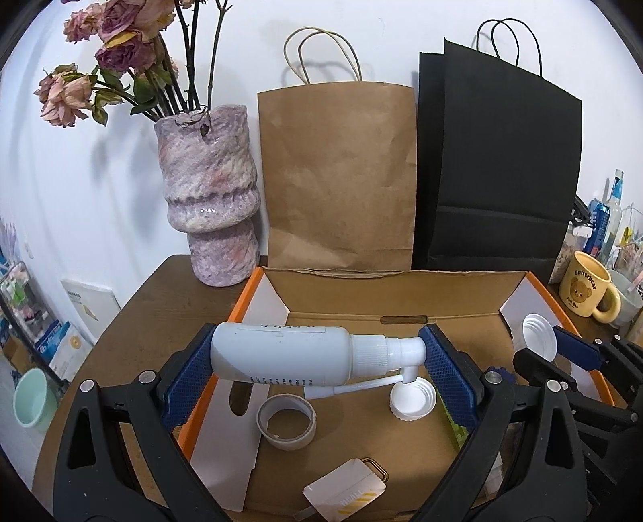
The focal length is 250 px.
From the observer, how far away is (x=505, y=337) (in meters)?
0.23

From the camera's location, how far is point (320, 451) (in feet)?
0.48

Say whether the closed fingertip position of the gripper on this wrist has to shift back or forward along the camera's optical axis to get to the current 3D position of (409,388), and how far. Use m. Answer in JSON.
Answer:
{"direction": "forward", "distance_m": 0.047}

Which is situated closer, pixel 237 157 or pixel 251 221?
pixel 237 157

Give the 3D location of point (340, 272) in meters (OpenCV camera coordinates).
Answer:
(0.021, 0.018, 0.249)

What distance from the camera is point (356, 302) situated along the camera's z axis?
10.45 inches

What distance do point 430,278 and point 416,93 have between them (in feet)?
0.82

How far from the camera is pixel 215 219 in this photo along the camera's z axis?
0.27 m

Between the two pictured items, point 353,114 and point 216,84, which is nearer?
point 353,114

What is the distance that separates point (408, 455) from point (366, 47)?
458mm

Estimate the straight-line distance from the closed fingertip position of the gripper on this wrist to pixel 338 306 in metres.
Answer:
0.14

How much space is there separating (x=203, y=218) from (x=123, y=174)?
30.4 centimetres

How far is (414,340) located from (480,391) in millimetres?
46

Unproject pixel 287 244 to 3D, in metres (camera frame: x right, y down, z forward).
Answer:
(-0.045, -0.014, 0.347)

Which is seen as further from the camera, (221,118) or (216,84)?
(216,84)

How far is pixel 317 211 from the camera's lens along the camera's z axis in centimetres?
31.5

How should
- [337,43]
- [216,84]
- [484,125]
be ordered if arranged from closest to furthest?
[484,125]
[337,43]
[216,84]

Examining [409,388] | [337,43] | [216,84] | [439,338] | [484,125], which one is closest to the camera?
[439,338]

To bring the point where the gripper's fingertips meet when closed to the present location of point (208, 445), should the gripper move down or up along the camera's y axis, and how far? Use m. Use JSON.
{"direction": "down", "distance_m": 0.082}

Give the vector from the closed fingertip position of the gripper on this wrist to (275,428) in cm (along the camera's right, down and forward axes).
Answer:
(-3.6, 10.8, 3.3)

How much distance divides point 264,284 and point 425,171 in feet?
0.74

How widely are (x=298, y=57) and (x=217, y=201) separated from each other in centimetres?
23.1

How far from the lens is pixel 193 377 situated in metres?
0.07

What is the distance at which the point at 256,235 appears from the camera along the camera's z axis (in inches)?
14.47

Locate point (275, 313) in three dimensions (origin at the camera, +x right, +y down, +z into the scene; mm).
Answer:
(-46, 61, 249)

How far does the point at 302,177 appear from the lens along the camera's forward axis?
0.992 feet

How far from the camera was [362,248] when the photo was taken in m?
0.32
